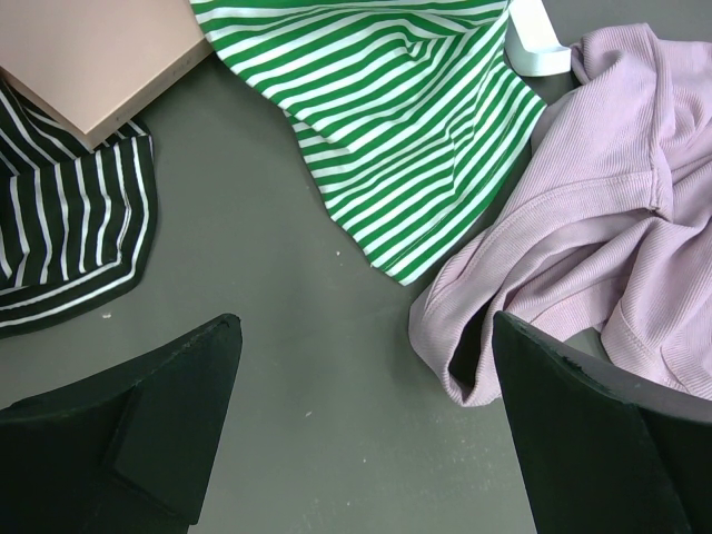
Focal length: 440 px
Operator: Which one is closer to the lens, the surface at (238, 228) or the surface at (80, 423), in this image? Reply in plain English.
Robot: The surface at (80, 423) is closest.
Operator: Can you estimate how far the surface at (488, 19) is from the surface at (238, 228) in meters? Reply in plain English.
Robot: About 0.175 m.
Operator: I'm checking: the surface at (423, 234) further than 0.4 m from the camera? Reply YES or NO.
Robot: NO
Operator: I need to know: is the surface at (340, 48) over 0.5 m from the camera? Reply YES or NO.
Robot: NO
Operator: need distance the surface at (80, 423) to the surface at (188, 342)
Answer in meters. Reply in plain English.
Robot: Just about 0.046 m.
